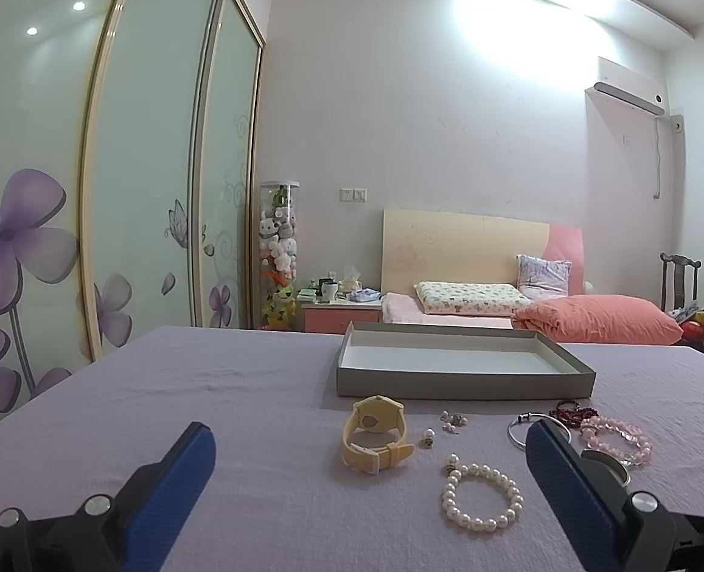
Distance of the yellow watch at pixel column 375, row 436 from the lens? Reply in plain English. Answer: Close to 33 cm.
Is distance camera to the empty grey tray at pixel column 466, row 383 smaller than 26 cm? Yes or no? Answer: No.
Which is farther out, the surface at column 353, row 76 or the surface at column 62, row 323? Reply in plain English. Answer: That would be the surface at column 353, row 76.
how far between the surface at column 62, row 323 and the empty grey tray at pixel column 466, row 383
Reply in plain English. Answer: Somewhere around 91 cm.
